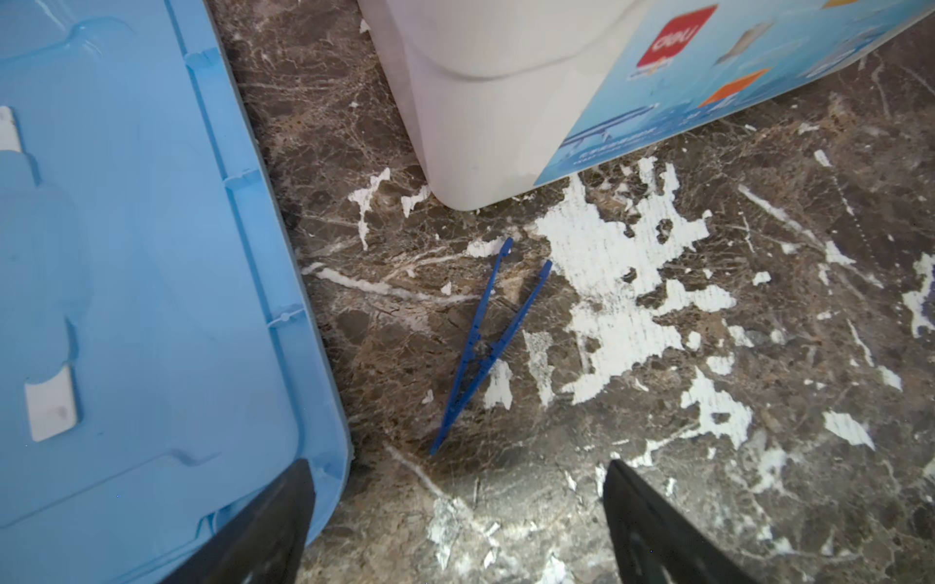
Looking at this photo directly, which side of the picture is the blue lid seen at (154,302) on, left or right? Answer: left
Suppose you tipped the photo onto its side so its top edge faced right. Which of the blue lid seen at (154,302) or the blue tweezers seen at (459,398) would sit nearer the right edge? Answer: the blue lid
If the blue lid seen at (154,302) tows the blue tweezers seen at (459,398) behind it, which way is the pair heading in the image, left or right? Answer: left
